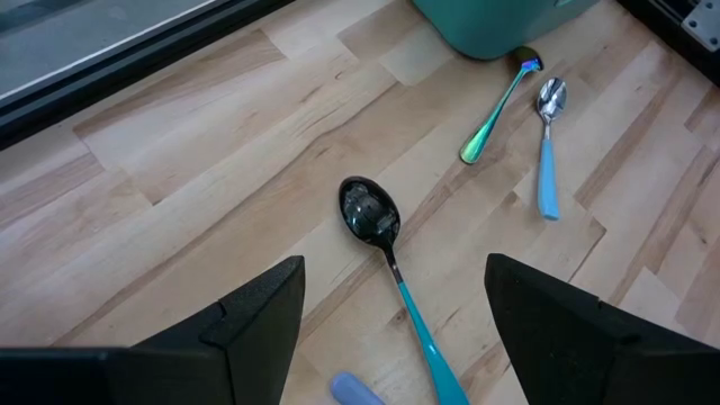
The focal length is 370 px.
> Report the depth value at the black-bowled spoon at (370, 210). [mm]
around 277 millimeters
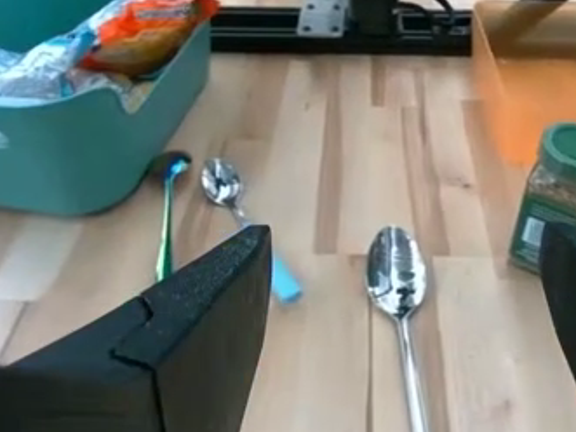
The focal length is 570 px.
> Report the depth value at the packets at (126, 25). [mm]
around 442 millimeters
